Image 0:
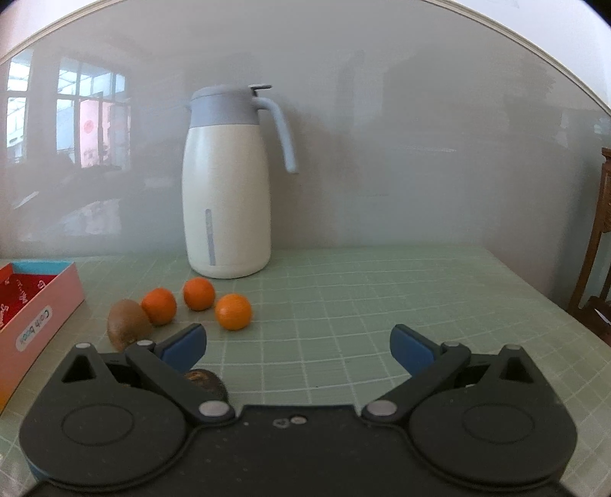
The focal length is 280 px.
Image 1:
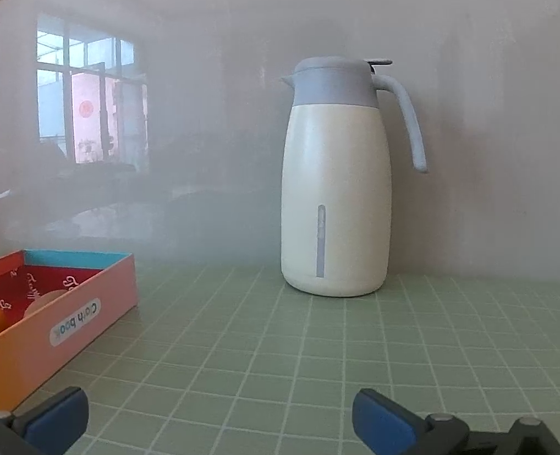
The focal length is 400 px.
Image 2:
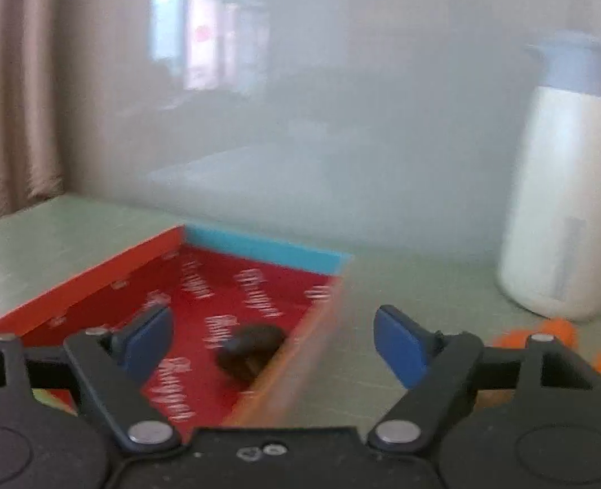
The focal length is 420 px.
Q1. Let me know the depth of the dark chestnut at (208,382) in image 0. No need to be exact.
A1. 194 mm, roughly.

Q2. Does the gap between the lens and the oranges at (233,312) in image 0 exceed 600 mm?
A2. nope

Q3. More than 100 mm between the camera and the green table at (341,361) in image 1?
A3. yep

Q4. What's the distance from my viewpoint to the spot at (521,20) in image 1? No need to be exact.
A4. About 473 mm.

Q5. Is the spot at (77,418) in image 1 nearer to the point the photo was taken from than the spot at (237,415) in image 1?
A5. yep

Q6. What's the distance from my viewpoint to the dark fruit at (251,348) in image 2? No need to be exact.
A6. Somewhere near 285 mm.

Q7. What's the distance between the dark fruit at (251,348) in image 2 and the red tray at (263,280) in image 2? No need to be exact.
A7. It's about 107 mm.

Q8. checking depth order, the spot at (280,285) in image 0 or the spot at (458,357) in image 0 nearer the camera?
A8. The spot at (458,357) in image 0 is closer.

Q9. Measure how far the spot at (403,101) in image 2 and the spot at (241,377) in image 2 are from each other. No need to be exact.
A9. Around 361 mm, point to point.

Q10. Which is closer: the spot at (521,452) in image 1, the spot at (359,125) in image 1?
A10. the spot at (521,452) in image 1

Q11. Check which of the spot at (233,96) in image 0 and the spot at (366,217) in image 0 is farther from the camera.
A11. The spot at (366,217) in image 0 is further.

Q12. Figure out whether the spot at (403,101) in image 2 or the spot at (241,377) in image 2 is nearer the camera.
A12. The closer one is the spot at (241,377) in image 2.

